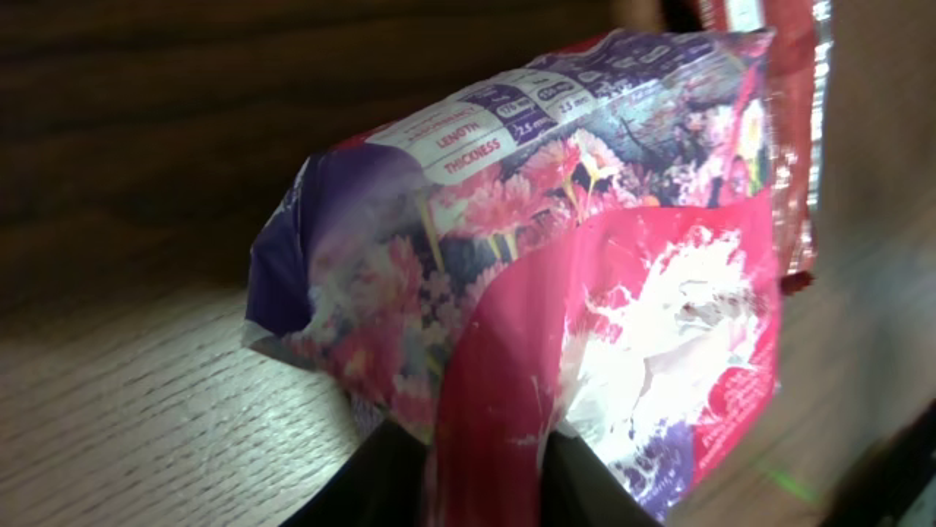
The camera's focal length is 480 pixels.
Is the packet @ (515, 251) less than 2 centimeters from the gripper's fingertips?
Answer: no
